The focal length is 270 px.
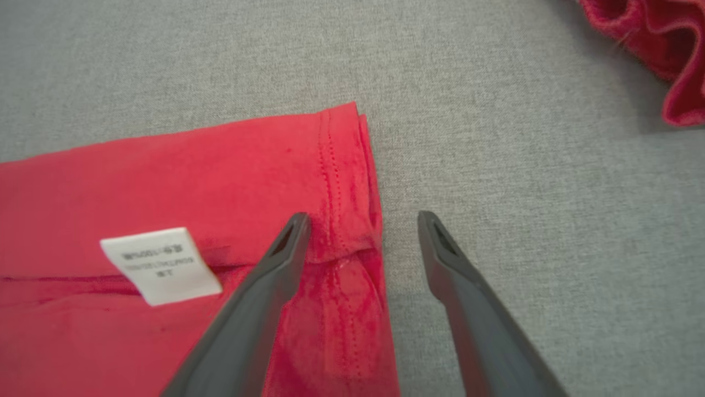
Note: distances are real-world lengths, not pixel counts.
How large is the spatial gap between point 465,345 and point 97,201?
0.490 ft

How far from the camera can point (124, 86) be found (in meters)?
0.155

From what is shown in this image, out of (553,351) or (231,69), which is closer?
(553,351)

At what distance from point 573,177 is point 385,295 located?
0.099 m

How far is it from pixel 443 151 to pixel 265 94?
97 mm

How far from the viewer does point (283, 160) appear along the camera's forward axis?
0.367ft

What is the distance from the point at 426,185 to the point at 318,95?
7.2cm

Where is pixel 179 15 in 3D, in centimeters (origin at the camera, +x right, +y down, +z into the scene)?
(-11.2, -11.8, 16.9)

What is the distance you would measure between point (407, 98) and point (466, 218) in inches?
2.59

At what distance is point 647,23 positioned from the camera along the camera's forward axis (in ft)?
0.358

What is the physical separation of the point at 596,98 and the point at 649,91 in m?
0.029

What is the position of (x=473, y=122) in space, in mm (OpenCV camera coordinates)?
(59, -36, 130)

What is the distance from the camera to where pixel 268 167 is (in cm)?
11.2

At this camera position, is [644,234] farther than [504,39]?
No

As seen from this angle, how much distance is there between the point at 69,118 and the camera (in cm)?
15.3

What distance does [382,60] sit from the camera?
0.144m

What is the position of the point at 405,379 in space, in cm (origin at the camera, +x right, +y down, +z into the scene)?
(2.2, 7.3, 10.7)

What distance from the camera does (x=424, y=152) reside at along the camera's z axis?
128mm

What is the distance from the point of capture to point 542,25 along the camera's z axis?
144mm

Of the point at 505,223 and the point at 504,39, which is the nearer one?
the point at 505,223

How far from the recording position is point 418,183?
0.124 metres
